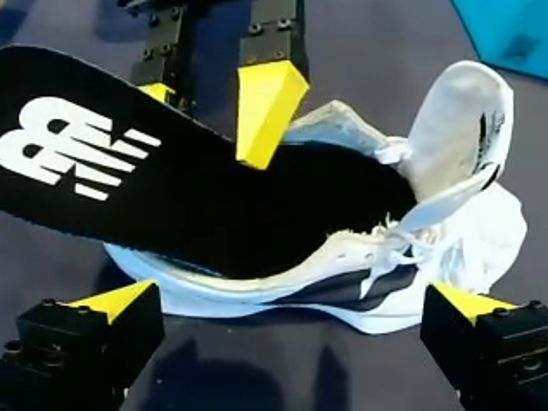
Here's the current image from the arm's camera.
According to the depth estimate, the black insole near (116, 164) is 10.6 cm from the camera.
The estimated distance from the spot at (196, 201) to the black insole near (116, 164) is 3.8 cm.
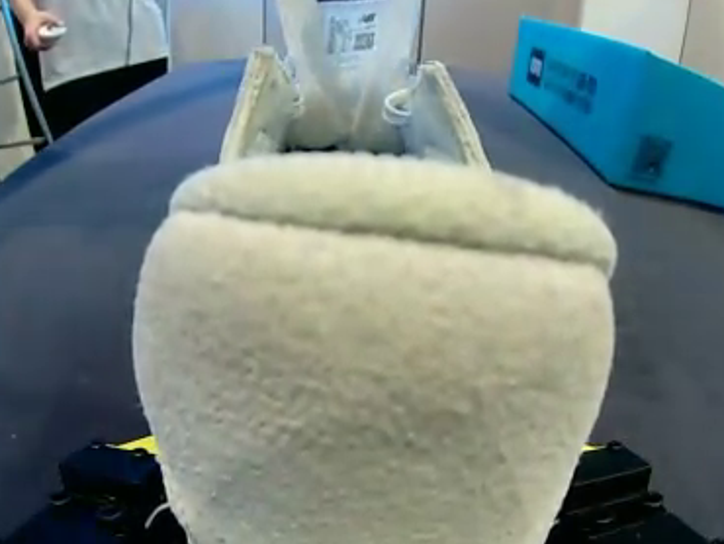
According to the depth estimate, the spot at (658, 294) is 21.7 cm from the camera.
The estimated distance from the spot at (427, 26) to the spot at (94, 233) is 179.4 cm.
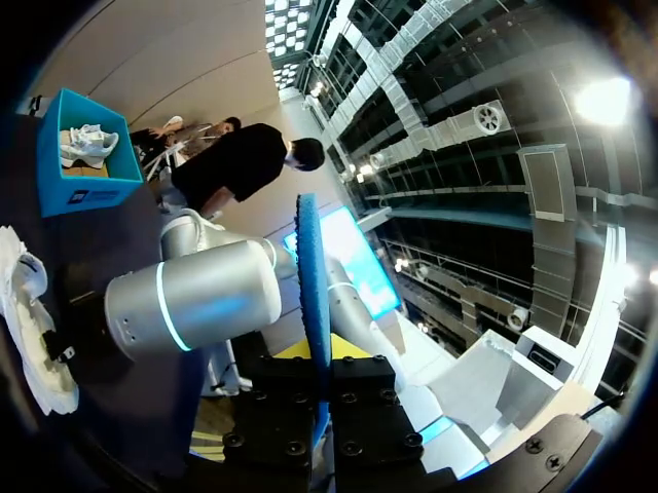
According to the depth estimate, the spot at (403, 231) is 577.8 cm from the camera.
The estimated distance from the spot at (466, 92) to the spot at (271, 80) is 290.3 cm.
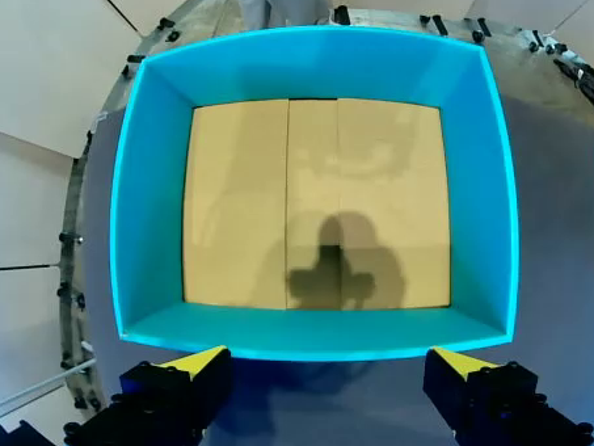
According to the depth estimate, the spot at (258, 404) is 33.1 cm from the camera.
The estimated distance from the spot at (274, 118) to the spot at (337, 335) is 27.8 cm.
